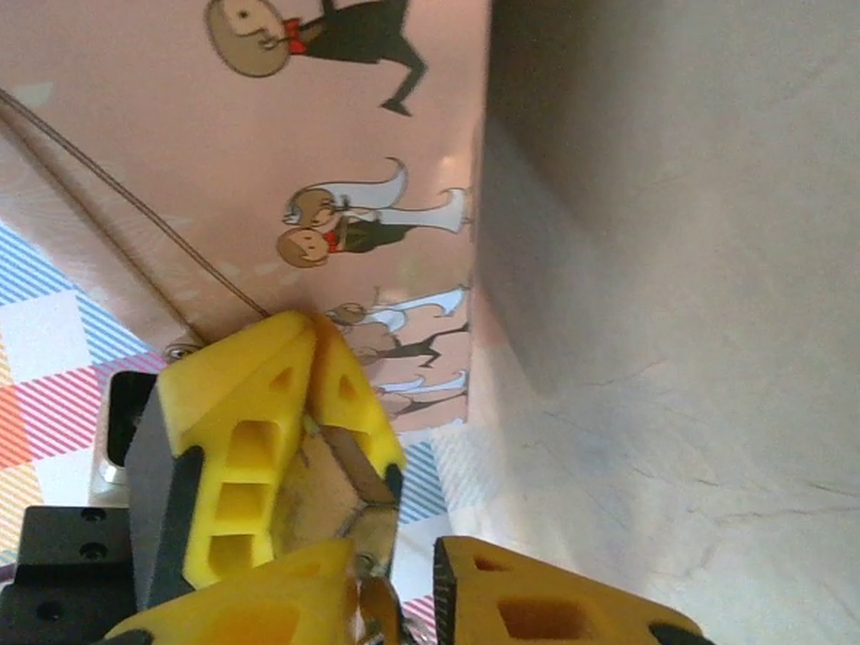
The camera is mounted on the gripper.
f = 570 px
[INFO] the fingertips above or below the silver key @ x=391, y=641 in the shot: above
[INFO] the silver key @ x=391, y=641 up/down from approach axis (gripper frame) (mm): down by 55
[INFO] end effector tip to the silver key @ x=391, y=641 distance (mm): 62
